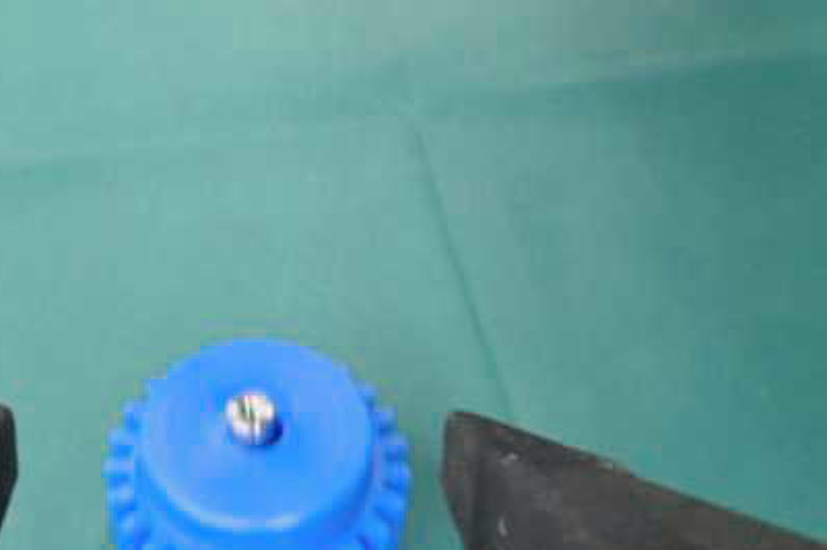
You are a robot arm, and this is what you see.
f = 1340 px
Operator: What's the z-distance of the pin at x=256, y=419 from the camera?
A) 2.0 inches
B) 6.9 inches
C) 13.0 inches
D) 3.7 inches
Robot: C
Operator: How wide is the pin at x=256, y=419, so I know how far to open the claw?
Robot: 0.5 inches
Operator: If you measured straight from the gear at x=256, y=489 to the pin at x=256, y=419 with a ruler, what would you get?
Robot: 0.7 inches
